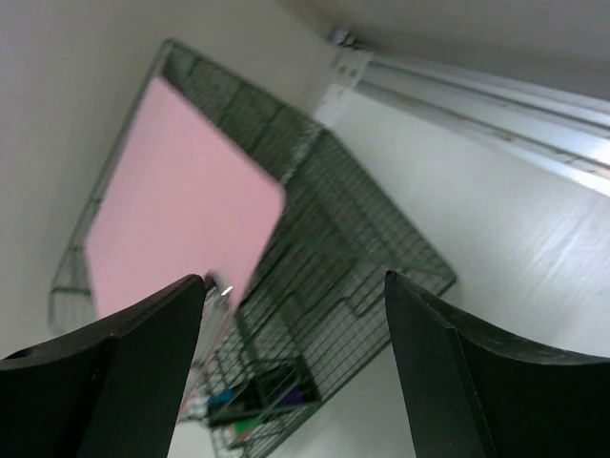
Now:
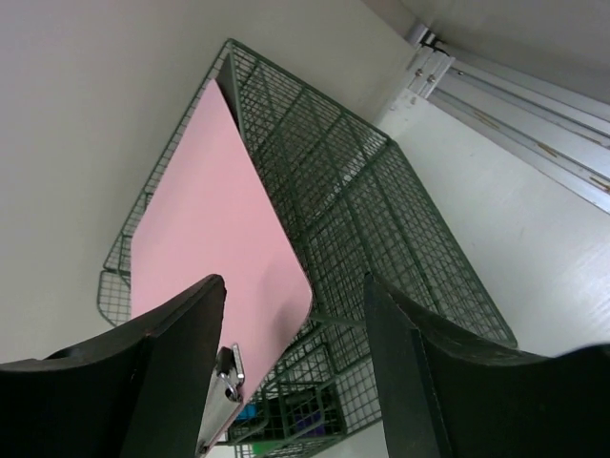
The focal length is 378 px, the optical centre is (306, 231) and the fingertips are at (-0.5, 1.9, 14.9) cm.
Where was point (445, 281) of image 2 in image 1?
[394, 240]
